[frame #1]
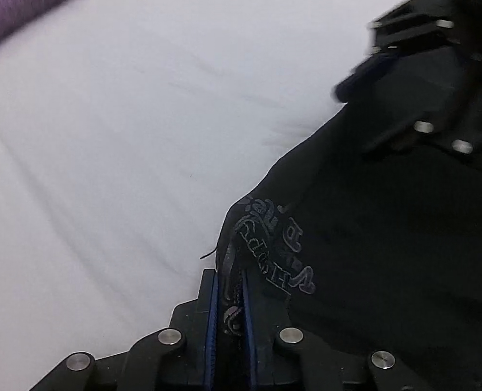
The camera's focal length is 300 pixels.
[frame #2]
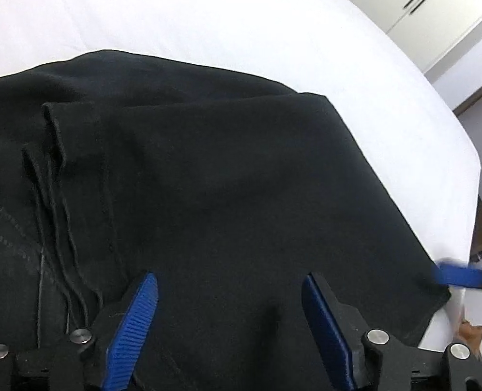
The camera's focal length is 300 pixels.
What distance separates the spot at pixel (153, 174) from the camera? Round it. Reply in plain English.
I'd estimate 15 centimetres.
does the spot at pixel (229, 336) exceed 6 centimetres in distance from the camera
yes
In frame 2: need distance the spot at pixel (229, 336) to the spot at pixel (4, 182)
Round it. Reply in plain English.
My estimate is 14 centimetres.
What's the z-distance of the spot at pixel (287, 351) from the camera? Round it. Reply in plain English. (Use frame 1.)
Its depth is about 7 centimetres.
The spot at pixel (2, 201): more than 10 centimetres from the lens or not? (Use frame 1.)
yes
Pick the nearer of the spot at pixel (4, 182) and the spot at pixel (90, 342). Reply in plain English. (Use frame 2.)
The nearer one is the spot at pixel (90, 342).
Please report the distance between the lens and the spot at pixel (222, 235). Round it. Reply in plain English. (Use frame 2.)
Roughly 16 centimetres from the viewpoint.
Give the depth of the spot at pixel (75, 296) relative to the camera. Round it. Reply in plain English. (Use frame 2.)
Around 11 centimetres.
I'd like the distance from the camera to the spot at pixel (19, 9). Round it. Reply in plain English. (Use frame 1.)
I'd say 37 centimetres.
